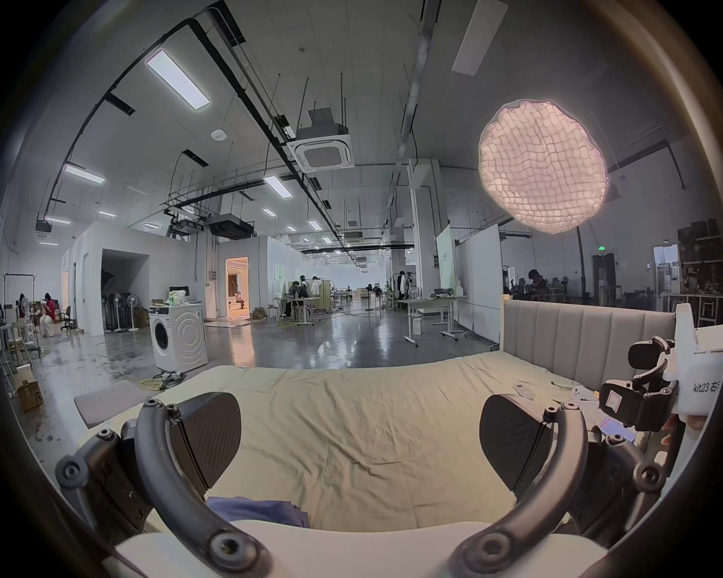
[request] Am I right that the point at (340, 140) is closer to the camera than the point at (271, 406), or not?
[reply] No.
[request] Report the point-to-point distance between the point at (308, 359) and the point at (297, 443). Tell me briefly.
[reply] I get 2.56 metres.
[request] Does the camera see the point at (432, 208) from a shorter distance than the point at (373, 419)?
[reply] No.
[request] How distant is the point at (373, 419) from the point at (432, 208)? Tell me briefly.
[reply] Around 6.72 metres, point to point.
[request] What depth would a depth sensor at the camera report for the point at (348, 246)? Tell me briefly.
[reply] I'd estimate 8.09 metres.
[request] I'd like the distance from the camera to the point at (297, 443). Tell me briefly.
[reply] Close to 0.54 metres.
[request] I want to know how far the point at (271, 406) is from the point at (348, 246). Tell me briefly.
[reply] It's about 7.64 metres.
